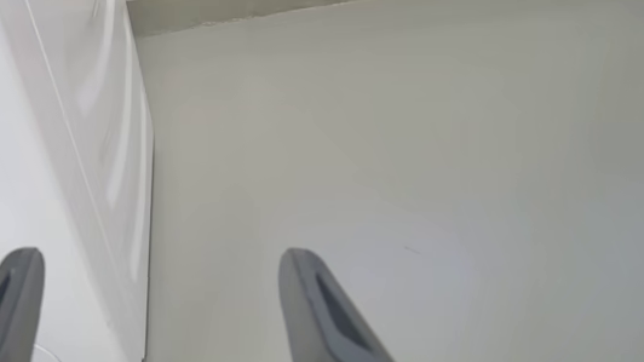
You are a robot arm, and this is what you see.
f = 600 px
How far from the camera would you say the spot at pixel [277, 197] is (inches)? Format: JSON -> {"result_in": 27}
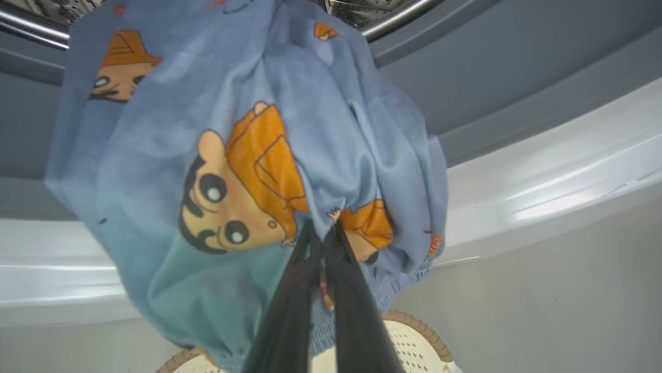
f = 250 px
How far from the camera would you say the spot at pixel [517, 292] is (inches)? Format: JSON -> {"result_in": 14}
